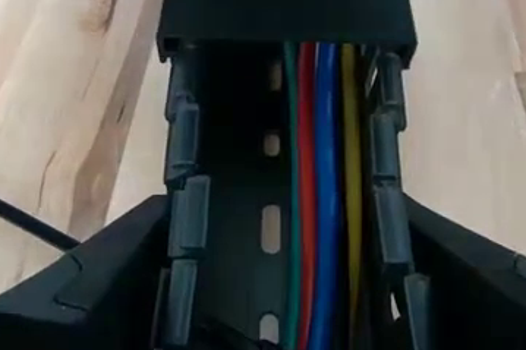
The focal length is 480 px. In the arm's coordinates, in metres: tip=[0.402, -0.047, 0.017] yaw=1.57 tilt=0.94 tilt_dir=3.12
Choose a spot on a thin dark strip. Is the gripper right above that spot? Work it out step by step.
Thin dark strip: pixel (248, 344)
Spot straight below the gripper: (280, 219)
Gap right in the picture ~ -0.008 m
Gap up in the picture ~ -0.028 m
Picture right, in the arm's axes = (cos(yaw), sin(yaw)) = (cos(1.57), sin(1.57)) = (0.001, 1.000)
Picture up, in the arm's axes = (-sin(yaw), cos(yaw)) = (-1.000, 0.001)
Move = gap right * picture right + gap up * picture up = -0.008 * (0.001, 1.000) + (-0.028) * (-1.000, 0.001) = (0.028, -0.008) m
Target = tip + move = (0.402, -0.047) + (0.028, -0.008) = (0.430, -0.055) m
Length of the move = sqrt(0.028**2 + (-0.008)**2) = 0.029 m
Lined up (within 0.02 m)? 0.029 >= 0.02, so no
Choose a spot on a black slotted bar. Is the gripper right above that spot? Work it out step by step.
Black slotted bar: pixel (241, 194)
Spot straight below the gripper: (280, 219)
Gap right in the picture ~ -0.009 m
Gap up in the picture ~ 0.001 m
Picture right, in the arm's axes = (cos(yaw), sin(yaw)) = (cos(1.57), sin(1.57)) = (0.001, 1.000)
Picture up, in the arm's axes = (-sin(yaw), cos(yaw)) = (-1.000, 0.001)
Move = gap right * picture right + gap up * picture up = -0.009 * (0.001, 1.000) + 0.001 * (-1.000, 0.001) = (-0.001, -0.009) m
Target = tip + move = (0.402, -0.047) + (-0.001, -0.009) = (0.401, -0.056) m
Length of the move = sqrt((-0.001)**2 + (-0.009)**2) = 0.009 m
Lined up (within 0.02 m)? 0.009 < 0.02, so yes
